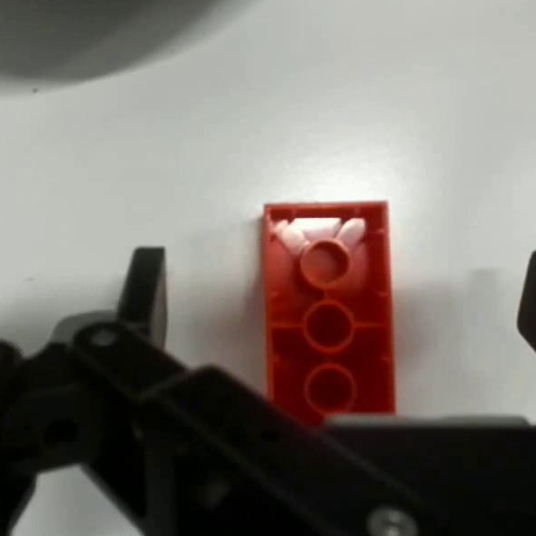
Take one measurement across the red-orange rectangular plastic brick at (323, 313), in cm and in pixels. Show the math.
Real size ≈ 3.3 cm
Edges: (266, 316), (391, 310)
Apparent size = √((391 − 266)² + (316 − 310)²) = 125 px
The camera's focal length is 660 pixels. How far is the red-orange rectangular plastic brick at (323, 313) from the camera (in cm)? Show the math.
Depth = focal length × real size / apparent size = 660 × 3.3 / 125 = 17.4 cm
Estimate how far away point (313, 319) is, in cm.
17.4
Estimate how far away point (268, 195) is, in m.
0.198
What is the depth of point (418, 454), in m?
0.089
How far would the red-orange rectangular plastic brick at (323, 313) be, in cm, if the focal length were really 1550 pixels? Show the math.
Depth = focal length × real size / apparent size = 1550 × 3.3 / 125 = 40.9 cm
